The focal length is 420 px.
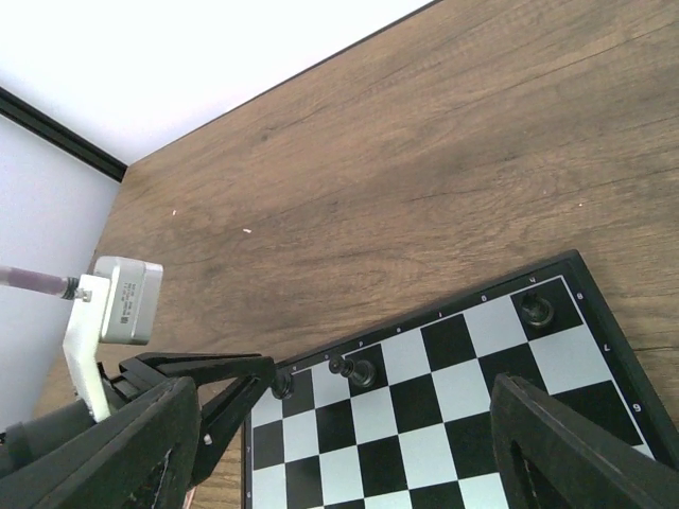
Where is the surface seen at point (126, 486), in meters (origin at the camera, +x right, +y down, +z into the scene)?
(-0.036, 0.040, 0.070)

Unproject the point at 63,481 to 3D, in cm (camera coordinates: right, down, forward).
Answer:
(-3.7, 3.1, 5.5)

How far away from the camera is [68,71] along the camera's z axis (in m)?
0.63

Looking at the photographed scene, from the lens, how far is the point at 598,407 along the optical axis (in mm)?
212

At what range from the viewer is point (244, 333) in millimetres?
410

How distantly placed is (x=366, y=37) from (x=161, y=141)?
0.43 metres

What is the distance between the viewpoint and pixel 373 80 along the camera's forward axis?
469 millimetres

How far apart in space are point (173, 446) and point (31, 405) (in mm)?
741

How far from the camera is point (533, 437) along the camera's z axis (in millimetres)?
77

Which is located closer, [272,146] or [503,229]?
[503,229]

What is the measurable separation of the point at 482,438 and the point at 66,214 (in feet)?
2.59

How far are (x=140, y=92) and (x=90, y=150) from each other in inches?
8.11

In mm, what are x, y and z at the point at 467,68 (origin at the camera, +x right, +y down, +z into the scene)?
(124, -178, 393)

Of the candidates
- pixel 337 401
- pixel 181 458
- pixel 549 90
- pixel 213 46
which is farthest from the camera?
pixel 213 46

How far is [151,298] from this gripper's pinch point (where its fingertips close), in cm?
15.5

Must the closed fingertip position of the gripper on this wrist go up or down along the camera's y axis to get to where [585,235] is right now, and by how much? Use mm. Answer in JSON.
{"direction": "up", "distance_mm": 46}

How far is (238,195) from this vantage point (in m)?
0.52

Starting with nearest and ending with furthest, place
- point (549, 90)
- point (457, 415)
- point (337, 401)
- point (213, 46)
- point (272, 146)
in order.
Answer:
point (457, 415), point (337, 401), point (549, 90), point (272, 146), point (213, 46)

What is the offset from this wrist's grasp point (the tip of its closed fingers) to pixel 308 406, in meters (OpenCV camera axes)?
(-0.024, 0.081, 0.217)

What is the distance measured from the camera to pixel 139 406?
77 millimetres

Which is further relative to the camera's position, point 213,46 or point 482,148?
point 213,46

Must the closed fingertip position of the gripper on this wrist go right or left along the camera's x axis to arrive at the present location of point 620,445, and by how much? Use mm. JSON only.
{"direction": "right", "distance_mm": 42}

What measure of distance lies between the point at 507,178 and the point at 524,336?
0.428 ft

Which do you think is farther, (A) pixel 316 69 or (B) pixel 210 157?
(B) pixel 210 157

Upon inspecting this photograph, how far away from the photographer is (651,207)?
0.25m

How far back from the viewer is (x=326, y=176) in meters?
0.44
